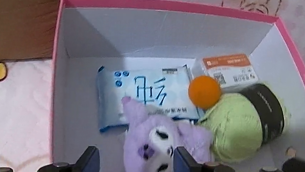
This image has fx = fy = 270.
1. Planning a pinch grasp: is the orange ball at [204, 91] narrower than the 0.02 m finger gap?
a) Yes
b) No
b) No
2. Is the orange ball at [204, 91] farther from the camera than the purple plush toy at [158, 147], or is it the other way around?
a) the orange ball
b) the purple plush toy
a) the orange ball
3. Roughly how far is the orange ball at [204, 91] from the blue-and-white tissue pack at [142, 91] in the actual scene?
a) 0.074 m
b) 0.018 m
c) 0.152 m
d) 0.036 m
a) 0.074 m
